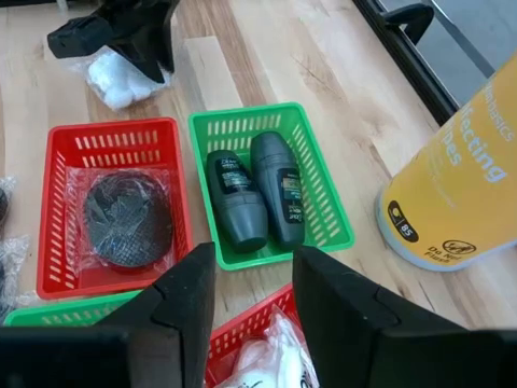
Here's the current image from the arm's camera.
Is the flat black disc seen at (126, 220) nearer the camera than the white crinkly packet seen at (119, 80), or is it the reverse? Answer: the flat black disc
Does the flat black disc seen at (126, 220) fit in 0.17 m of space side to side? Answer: yes
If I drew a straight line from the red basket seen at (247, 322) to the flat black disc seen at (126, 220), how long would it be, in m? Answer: 0.135 m
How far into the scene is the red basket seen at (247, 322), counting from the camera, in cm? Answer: 24.9 cm
